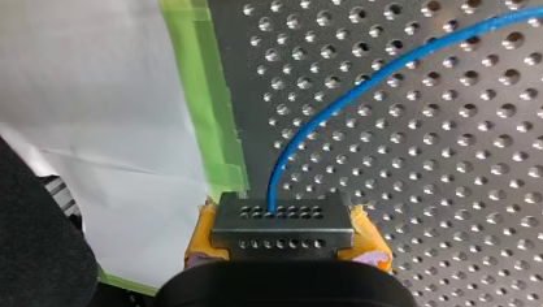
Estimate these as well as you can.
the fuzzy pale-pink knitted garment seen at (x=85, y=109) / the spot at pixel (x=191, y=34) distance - not in this picture
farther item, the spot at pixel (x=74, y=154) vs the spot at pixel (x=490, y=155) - the spot at pixel (x=74, y=154)
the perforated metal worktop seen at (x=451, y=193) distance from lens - 0.27 m
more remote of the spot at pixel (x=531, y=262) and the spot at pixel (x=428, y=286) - the spot at pixel (x=428, y=286)
